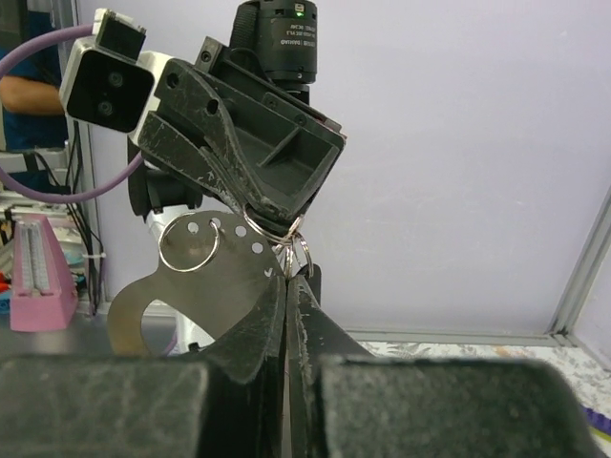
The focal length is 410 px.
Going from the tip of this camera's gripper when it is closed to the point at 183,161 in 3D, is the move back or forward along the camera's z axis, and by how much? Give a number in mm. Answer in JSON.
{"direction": "forward", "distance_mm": 59}

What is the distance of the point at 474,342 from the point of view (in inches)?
33.58

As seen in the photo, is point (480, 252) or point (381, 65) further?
point (480, 252)

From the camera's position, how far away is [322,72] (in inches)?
27.66

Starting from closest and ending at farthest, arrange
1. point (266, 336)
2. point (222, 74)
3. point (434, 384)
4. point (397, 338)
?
point (434, 384), point (266, 336), point (222, 74), point (397, 338)

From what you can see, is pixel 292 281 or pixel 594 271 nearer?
pixel 292 281

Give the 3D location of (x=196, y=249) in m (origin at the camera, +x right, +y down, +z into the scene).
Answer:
(-0.038, 0.007, 0.140)

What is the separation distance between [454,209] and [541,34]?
329 millimetres

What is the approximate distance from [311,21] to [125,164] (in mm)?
541

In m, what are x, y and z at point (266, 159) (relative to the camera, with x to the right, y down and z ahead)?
(-0.018, -0.032, 0.192)

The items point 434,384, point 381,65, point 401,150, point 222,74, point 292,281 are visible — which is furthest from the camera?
point 401,150

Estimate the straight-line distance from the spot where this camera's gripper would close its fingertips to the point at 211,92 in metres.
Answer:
0.112

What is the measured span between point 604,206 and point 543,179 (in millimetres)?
150

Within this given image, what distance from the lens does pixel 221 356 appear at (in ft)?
0.251

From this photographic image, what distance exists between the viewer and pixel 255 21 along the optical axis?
0.922 feet

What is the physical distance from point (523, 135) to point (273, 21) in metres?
0.661

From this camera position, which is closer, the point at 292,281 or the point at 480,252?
the point at 292,281

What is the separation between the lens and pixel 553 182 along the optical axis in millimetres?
822

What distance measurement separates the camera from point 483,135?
771 millimetres

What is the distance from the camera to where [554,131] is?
2.557ft

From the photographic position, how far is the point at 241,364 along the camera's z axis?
72 millimetres

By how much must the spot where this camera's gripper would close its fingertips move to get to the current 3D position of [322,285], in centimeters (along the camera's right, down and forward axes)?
(4.1, 10.0, 72.3)

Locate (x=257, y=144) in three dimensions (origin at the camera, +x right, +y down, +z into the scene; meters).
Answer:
(-0.024, -0.042, 0.207)

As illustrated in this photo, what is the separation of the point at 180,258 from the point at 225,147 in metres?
0.067

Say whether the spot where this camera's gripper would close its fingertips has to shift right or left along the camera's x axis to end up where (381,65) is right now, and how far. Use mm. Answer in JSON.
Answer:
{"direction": "right", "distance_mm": 135}

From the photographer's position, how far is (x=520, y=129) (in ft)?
2.535

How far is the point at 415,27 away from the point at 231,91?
0.585m
